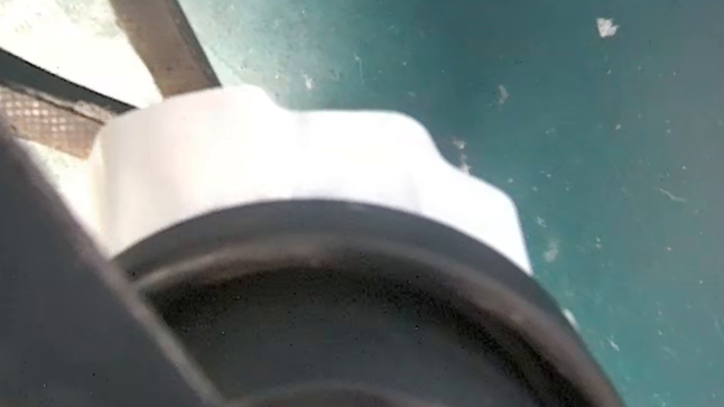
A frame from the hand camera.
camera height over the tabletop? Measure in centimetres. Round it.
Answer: 26 cm.
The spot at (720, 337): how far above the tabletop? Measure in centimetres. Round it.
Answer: 0 cm.
